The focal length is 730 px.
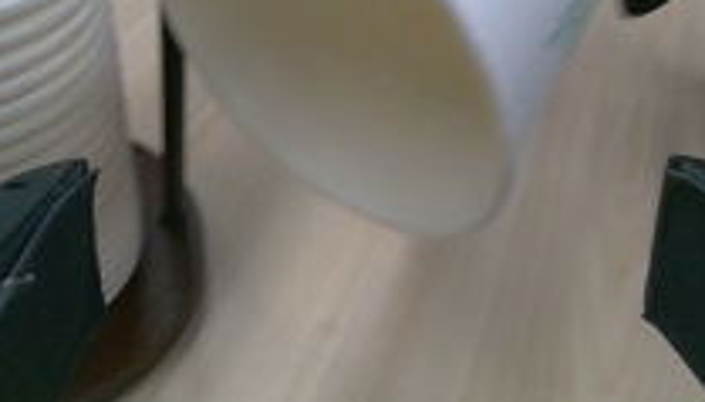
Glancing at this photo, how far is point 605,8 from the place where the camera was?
14.85 inches

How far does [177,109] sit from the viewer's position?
187 mm

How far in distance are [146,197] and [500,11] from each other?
15.8 centimetres

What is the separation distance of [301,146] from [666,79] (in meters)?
0.26

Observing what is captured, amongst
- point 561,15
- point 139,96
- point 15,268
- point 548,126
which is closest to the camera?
point 15,268

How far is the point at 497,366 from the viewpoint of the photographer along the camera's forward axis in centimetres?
22.3

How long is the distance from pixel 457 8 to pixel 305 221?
16.5 cm

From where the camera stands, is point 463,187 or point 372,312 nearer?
point 463,187

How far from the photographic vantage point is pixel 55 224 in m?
0.08

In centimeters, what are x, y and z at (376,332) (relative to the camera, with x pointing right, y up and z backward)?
(0.7, -3.9, -22.3)

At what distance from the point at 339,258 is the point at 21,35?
134mm

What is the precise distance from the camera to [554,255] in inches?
10.11

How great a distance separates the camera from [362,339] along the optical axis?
0.22 m

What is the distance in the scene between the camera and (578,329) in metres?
0.24

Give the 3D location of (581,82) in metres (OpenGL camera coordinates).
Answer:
(0.101, 0.053, -0.329)

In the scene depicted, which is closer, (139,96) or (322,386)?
(322,386)

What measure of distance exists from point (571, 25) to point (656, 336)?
155 millimetres

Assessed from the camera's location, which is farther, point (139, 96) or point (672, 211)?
point (139, 96)

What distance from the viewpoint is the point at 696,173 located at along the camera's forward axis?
87mm

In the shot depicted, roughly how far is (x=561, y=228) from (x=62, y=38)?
0.19 meters

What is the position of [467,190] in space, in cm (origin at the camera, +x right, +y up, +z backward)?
(1.8, 0.2, -11.8)

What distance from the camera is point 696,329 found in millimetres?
88

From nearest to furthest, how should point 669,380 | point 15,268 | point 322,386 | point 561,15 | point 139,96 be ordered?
point 15,268 → point 561,15 → point 322,386 → point 669,380 → point 139,96
